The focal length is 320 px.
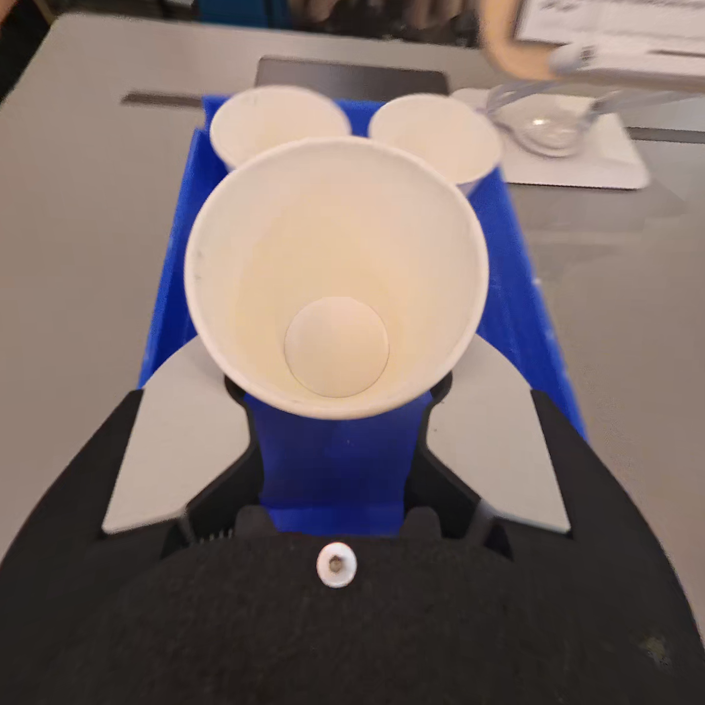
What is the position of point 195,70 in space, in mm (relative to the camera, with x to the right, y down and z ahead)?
(-200, -358, 388)

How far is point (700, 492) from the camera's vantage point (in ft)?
0.87

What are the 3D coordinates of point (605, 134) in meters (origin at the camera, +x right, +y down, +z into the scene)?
(0.320, -0.278, 0.412)

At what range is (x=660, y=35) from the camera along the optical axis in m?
0.24

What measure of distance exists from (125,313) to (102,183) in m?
0.16

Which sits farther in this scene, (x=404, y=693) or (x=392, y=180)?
(x=392, y=180)

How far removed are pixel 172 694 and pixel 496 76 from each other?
2.060 ft

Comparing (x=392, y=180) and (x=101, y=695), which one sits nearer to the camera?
(x=101, y=695)

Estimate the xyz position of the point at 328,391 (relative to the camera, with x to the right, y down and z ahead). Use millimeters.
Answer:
(-11, 16, 140)

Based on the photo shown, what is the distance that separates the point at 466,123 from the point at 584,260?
0.674 ft

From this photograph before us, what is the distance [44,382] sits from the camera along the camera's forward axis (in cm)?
24.1

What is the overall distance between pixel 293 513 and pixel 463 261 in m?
0.16

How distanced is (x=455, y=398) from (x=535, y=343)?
13.1cm

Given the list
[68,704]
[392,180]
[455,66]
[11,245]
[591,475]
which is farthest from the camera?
[455,66]

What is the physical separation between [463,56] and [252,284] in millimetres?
561

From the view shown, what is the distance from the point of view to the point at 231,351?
0.09 m

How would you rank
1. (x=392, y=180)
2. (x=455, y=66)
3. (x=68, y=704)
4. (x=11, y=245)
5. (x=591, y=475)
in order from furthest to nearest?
(x=455, y=66) > (x=11, y=245) > (x=392, y=180) > (x=591, y=475) > (x=68, y=704)

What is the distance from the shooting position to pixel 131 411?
79 millimetres

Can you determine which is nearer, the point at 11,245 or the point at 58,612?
the point at 58,612

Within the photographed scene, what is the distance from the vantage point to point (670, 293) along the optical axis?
0.33 m

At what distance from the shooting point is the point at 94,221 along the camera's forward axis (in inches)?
11.64

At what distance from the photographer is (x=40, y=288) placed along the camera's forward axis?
0.874ft

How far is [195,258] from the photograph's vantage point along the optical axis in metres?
0.09
